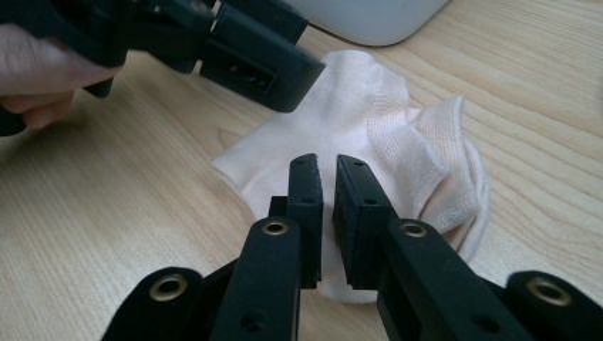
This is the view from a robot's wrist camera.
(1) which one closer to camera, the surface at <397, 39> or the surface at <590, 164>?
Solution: surface at <590, 164>
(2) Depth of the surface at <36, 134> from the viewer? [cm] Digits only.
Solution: 16.9
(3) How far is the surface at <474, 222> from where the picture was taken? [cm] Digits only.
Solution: 9.5
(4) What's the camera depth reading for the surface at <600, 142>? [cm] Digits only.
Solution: 14.0
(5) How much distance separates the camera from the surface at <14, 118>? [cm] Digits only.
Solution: 14.5
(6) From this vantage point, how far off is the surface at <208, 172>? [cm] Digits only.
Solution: 14.8
